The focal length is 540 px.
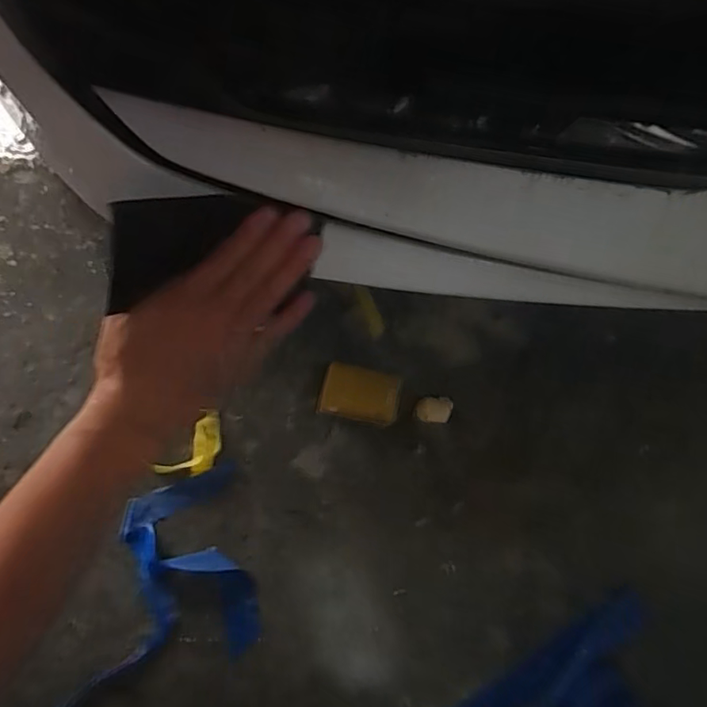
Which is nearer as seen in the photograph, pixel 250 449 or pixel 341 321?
pixel 250 449

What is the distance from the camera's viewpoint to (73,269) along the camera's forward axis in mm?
622

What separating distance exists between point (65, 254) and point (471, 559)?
0.552 metres

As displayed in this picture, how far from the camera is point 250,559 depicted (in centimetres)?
48.6

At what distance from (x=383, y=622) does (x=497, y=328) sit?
0.324m

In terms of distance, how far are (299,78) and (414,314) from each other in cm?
39.8

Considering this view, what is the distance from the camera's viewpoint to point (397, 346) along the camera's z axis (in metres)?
0.588

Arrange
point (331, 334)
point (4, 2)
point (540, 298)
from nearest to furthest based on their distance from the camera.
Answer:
point (4, 2)
point (540, 298)
point (331, 334)

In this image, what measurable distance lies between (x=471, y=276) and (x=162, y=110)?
0.216m

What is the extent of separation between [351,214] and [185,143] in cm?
10.8

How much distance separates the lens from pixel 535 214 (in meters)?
0.319

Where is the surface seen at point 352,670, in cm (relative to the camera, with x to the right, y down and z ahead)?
(-0.1, 26.4, 45.3)

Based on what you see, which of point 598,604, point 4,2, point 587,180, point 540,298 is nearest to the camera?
point 4,2

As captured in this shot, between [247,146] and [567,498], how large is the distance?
0.413m

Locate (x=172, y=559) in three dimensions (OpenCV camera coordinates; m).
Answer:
(-0.158, 0.180, 0.476)

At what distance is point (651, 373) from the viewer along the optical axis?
567mm

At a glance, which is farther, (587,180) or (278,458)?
(278,458)

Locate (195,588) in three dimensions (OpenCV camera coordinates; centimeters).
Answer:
(-13.9, 20.6, 47.8)

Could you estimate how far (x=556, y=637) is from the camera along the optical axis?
46.1 cm

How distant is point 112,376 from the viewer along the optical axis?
0.350 metres

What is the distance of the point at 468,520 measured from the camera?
50.5 centimetres

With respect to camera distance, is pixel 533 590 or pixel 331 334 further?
pixel 331 334

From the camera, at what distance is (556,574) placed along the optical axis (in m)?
0.479
